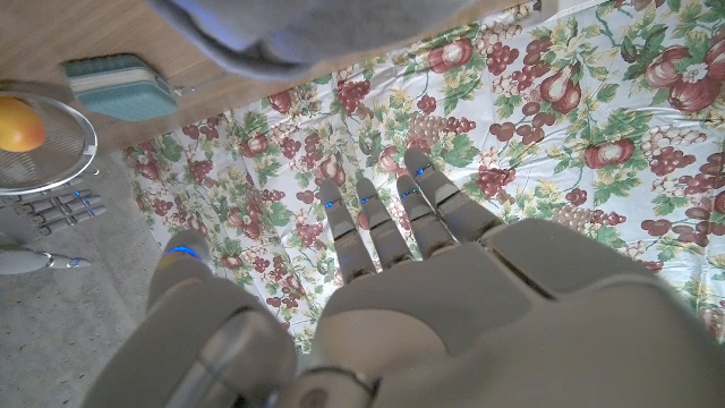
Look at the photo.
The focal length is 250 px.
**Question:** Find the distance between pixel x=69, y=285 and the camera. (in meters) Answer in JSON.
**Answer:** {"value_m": 0.604}

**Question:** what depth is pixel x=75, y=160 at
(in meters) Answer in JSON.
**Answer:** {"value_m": 0.336}

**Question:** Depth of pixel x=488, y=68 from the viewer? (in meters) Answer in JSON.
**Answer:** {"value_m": 0.546}

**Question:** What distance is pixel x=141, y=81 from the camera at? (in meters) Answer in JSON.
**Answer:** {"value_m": 0.281}

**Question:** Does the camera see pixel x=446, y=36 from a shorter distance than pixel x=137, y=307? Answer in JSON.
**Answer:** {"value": true}

